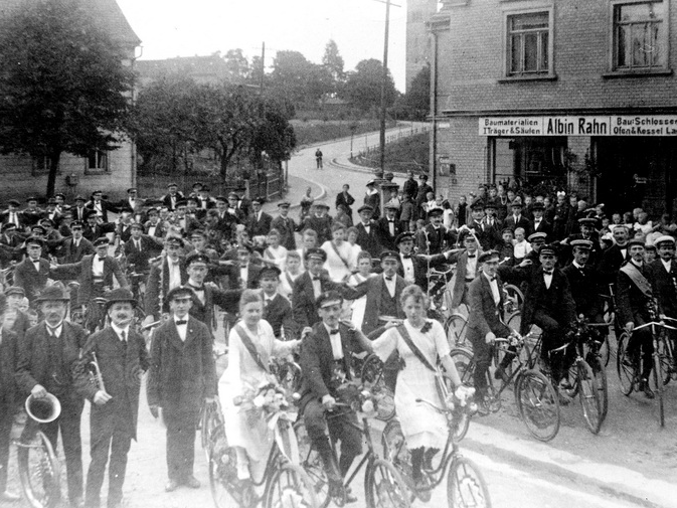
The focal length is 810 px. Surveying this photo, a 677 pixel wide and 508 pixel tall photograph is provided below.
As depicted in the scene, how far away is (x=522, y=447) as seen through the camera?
8864 millimetres

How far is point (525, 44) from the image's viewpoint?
23.2m

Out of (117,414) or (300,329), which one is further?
(300,329)

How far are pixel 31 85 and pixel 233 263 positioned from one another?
2034cm

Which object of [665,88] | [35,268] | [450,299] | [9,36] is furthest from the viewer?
[9,36]

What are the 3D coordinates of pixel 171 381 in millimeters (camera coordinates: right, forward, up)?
(-1584, 7654, -1212)

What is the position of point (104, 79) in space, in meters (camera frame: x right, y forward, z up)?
(-8.87, 30.46, 6.59)

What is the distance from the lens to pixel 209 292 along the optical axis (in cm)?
968

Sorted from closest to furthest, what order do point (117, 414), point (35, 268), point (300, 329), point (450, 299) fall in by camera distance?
1. point (117, 414)
2. point (300, 329)
3. point (35, 268)
4. point (450, 299)

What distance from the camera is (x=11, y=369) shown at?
727cm

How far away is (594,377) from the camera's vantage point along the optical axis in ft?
29.4

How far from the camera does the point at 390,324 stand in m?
8.98

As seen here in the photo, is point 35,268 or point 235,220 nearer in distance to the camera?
point 35,268

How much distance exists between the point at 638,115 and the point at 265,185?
22.2 metres

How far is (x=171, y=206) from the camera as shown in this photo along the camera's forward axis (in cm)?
1833

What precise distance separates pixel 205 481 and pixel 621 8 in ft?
60.9

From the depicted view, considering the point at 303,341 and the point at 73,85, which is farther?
the point at 73,85

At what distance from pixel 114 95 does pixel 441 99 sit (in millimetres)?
15876

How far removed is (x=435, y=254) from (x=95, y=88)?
2023cm

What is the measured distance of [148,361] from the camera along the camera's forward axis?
751cm

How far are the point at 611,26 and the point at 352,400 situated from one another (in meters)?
18.0

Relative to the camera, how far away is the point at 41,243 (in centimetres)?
1333

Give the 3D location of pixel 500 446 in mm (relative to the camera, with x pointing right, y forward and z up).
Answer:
(1781, 8932, -2113)
